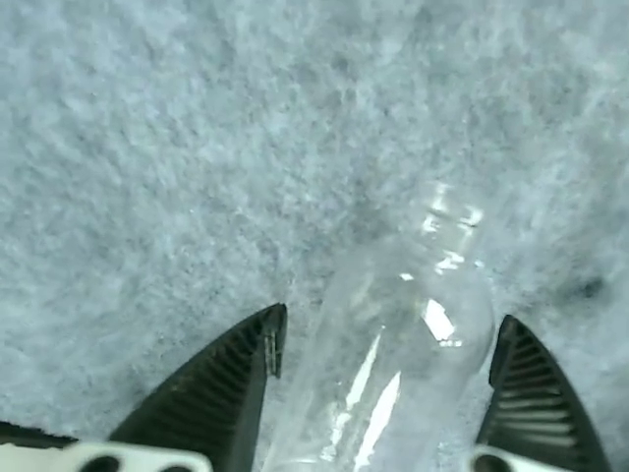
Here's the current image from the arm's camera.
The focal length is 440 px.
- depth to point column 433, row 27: 4.0 in
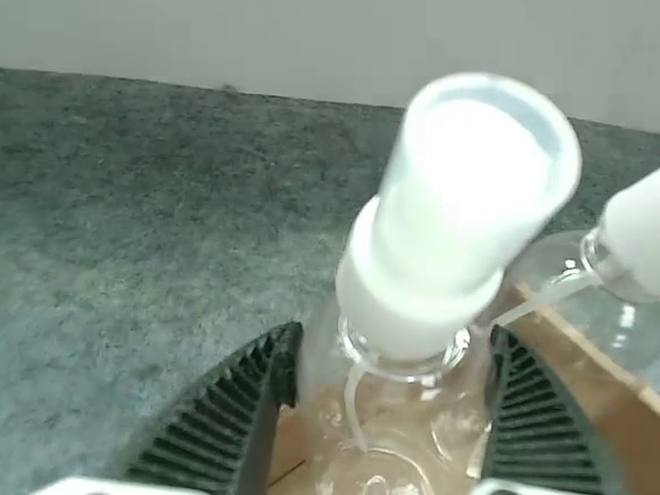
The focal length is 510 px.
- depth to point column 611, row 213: 3.8 in
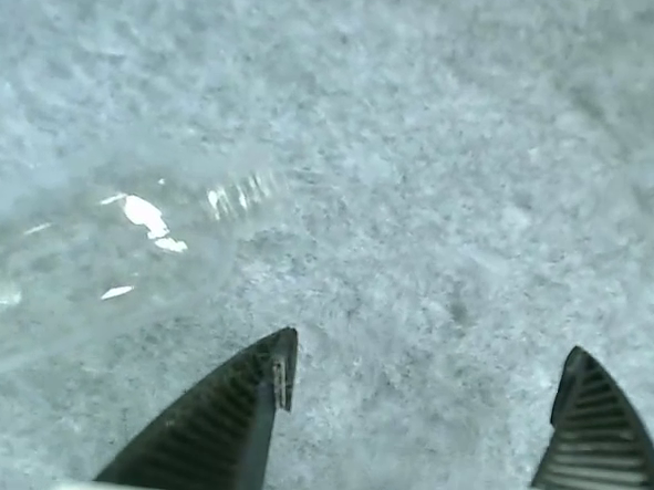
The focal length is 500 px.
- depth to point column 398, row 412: 5.7 in
